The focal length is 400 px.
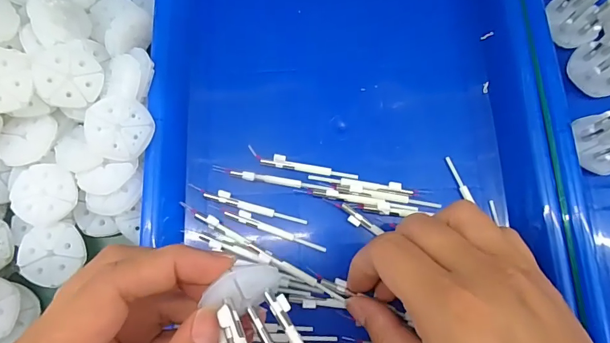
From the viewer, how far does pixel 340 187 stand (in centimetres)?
26.2

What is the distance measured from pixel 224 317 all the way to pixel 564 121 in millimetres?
227

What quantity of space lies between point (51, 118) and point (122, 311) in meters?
0.16

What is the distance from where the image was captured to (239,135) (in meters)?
0.28

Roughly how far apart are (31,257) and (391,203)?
0.23 meters

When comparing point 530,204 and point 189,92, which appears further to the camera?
point 189,92

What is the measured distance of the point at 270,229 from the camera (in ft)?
0.84

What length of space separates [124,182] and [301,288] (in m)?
0.13

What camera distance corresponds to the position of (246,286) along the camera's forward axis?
182 millimetres

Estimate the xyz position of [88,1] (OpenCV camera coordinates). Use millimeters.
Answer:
(-155, -122, 286)

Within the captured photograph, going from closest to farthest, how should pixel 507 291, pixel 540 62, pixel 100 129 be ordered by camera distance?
pixel 507 291 < pixel 100 129 < pixel 540 62

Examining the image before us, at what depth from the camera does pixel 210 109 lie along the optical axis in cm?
27.9

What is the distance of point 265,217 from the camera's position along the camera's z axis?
0.852 ft

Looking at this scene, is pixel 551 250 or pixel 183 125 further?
pixel 183 125

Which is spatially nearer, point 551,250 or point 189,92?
point 551,250

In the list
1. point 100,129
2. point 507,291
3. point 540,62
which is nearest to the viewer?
point 507,291

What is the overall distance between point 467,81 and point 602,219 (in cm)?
12.4

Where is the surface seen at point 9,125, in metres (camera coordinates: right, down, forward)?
(-0.189, -0.029, 0.256)

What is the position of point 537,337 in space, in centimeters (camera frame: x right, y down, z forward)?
(9.4, 6.7, 16.6)

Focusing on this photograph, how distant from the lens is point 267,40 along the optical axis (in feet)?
0.99

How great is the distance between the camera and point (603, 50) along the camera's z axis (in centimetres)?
27.2

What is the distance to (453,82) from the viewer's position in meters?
0.29

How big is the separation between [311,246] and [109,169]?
13.4cm
